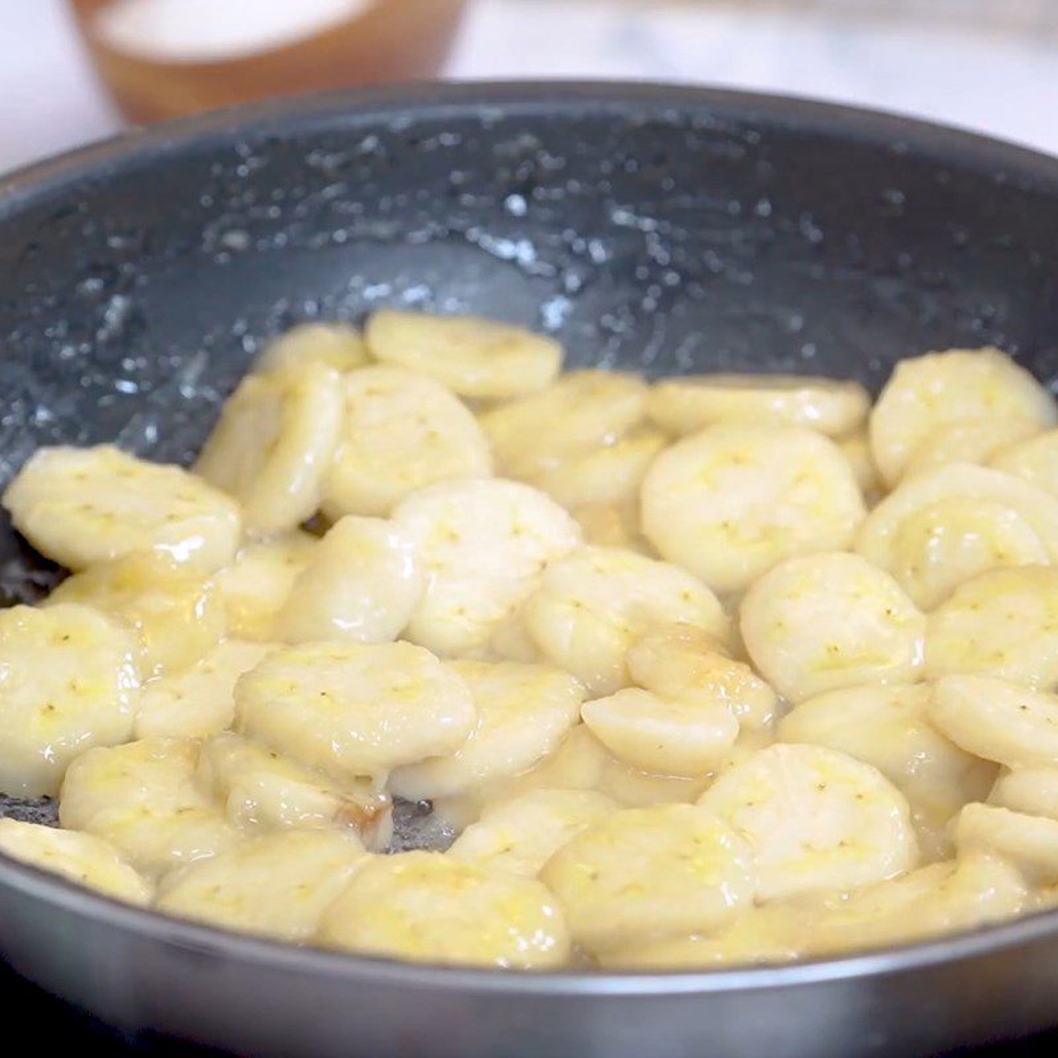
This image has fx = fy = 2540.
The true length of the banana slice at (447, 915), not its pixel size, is 0.032 metres.
